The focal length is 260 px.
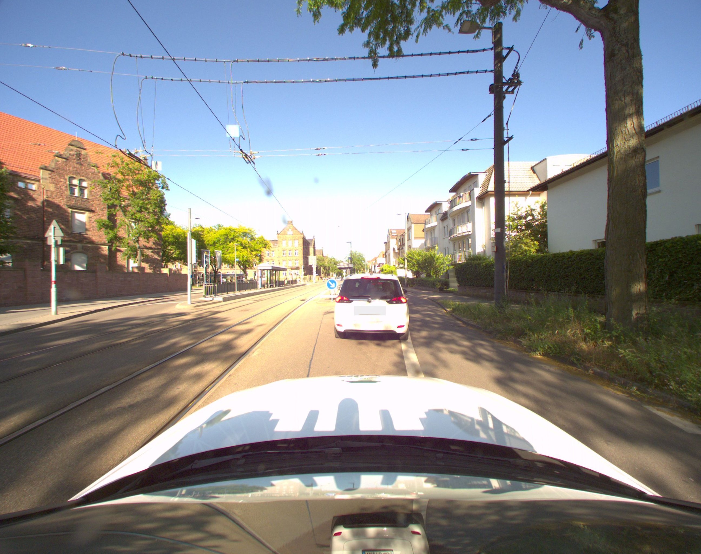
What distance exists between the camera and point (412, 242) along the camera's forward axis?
49.6 m

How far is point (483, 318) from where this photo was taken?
320 inches

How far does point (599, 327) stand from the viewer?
4761 mm

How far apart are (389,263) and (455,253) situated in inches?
1672

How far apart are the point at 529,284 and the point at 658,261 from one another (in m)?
5.08

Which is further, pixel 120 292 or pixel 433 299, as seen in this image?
pixel 120 292

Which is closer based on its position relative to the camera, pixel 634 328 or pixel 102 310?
pixel 634 328

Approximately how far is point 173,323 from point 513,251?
66.4ft

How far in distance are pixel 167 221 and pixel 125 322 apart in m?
29.5

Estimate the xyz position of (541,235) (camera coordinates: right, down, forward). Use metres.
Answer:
(12.96, -2.75, 18.26)

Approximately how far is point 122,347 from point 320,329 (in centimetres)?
469

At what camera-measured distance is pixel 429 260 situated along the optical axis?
27889 mm

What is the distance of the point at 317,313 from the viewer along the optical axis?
11.3 metres

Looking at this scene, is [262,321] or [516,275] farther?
[516,275]

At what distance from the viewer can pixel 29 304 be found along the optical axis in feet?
49.7

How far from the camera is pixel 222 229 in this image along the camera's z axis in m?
54.0

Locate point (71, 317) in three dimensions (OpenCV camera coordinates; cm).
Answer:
(-1205, 175, 1113)

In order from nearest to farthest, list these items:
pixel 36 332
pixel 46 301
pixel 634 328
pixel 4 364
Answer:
1. pixel 634 328
2. pixel 4 364
3. pixel 36 332
4. pixel 46 301

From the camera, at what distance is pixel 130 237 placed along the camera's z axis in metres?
30.1

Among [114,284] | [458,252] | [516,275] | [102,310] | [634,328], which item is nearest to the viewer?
[634,328]

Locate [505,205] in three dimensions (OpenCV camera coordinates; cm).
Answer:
(494, -226, 866)

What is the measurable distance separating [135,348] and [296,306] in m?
8.21

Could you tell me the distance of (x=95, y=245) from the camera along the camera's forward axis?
104 ft
